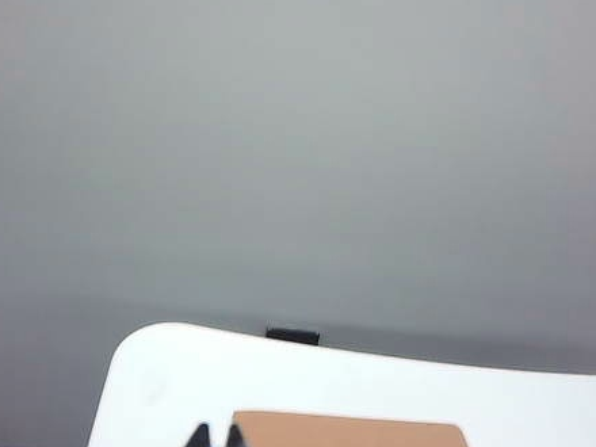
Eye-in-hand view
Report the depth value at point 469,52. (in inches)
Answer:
29.8
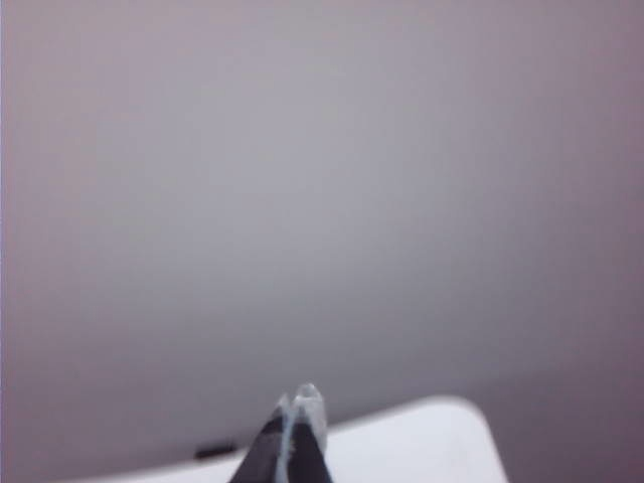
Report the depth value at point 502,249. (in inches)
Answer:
30.3
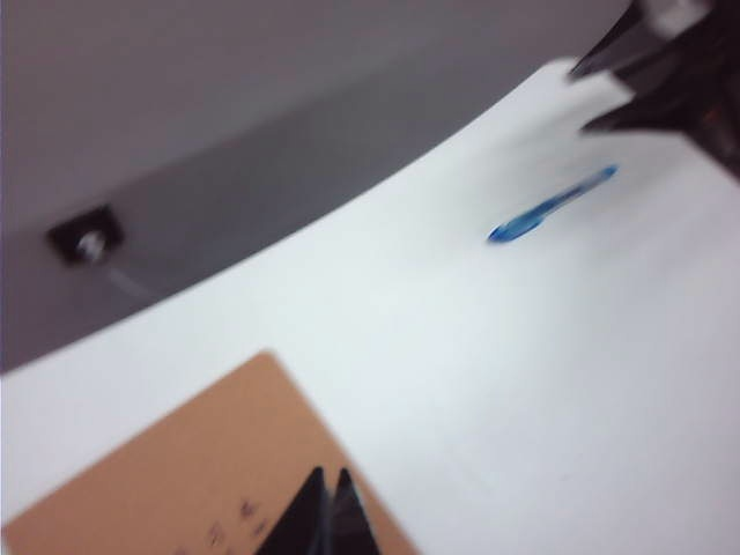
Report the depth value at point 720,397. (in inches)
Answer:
15.2
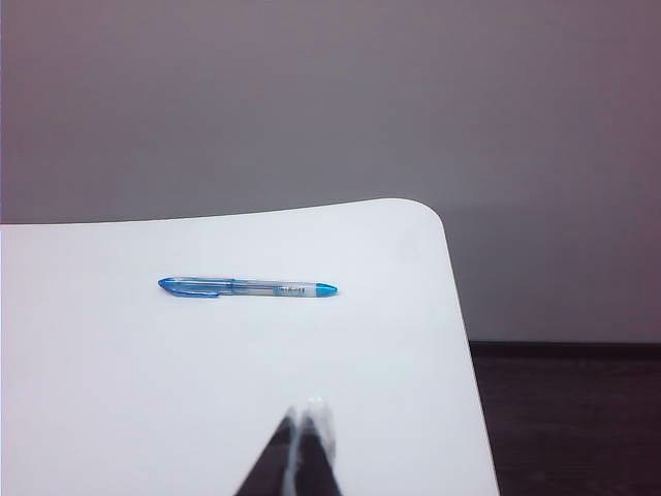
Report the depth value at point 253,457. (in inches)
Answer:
11.2
